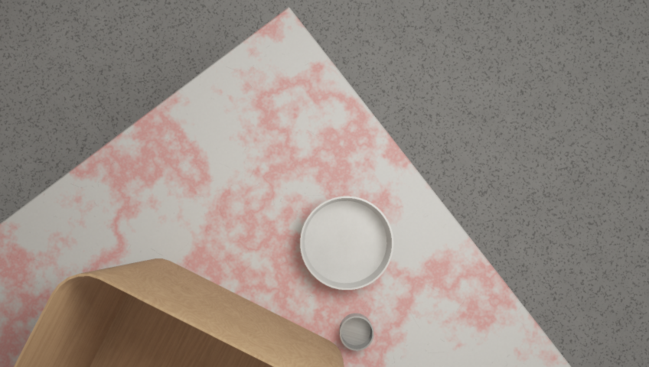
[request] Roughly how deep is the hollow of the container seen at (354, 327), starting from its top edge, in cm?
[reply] 2.5
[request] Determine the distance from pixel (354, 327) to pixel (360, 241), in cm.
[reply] 11.2
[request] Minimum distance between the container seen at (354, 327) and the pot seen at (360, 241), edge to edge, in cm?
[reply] 3.6
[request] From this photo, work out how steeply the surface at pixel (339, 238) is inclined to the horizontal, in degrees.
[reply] 0
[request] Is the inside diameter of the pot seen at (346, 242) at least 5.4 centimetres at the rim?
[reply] Yes
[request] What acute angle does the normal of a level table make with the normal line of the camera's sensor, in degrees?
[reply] 4
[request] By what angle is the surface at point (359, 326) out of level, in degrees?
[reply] 0
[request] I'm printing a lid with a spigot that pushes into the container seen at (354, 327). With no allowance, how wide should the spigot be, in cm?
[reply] 4.0
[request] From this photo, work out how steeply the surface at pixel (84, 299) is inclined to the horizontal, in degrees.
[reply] 90
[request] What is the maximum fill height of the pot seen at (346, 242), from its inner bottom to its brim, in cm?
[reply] 4.6
